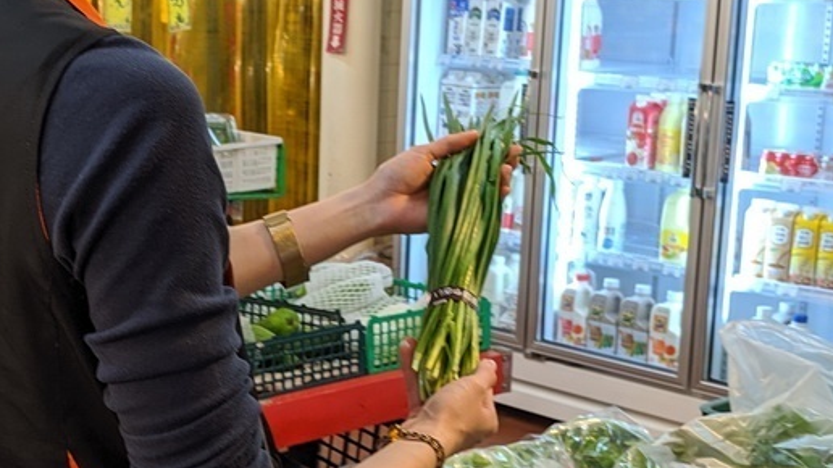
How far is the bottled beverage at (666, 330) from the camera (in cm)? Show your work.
Opposite edges: (668, 291), (663, 367)
Real span ≈ 29.4 cm
Span in pixels = sqrt((668 - 663)^2 + (367 - 291)^2) = 76 px
Focal length ≈ 1410 px
Depth = focal length * real span / span in pixels = 1410 * 29.4 / 76 = 545.4 cm
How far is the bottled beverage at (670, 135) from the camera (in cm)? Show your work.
Opposite edges: (675, 95), (665, 171)
Real span ≈ 29.2 cm
Span in pixels = sqrt((675 - 665)^2 + (171 - 95)^2) = 77 px
Depth = focal length * real span / span in pixels = 1410 * 29.2 / 77 = 534.7 cm
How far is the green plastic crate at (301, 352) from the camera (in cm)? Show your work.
Opposite edges: (245, 344), (361, 344)
Real span ≈ 25.6 cm
Span in pixels = 361 - 245 = 116 px
Depth = focal length * real span / span in pixels = 1410 * 25.6 / 116 = 311.2 cm
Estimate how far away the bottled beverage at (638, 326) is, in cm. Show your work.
Opposite edges: (640, 284), (630, 359)
Real span ≈ 29.8 cm
Span in pixels = sqrt((640 - 630)^2 + (359 - 284)^2) = 76 px
Depth = focal length * real span / span in pixels = 1410 * 29.8 / 76 = 552.9 cm
